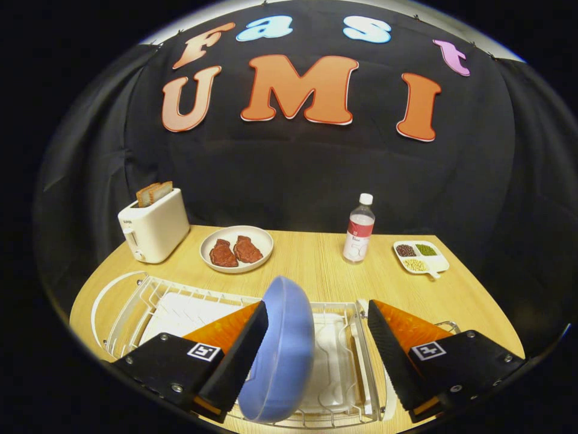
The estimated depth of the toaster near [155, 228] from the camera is 40 centimetres.
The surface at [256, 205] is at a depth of 69 centimetres.
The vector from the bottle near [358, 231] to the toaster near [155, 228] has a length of 49 centimetres.
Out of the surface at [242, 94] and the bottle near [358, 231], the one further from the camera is the surface at [242, 94].
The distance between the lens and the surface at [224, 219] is 74 centimetres.
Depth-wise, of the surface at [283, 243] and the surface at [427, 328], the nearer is the surface at [427, 328].
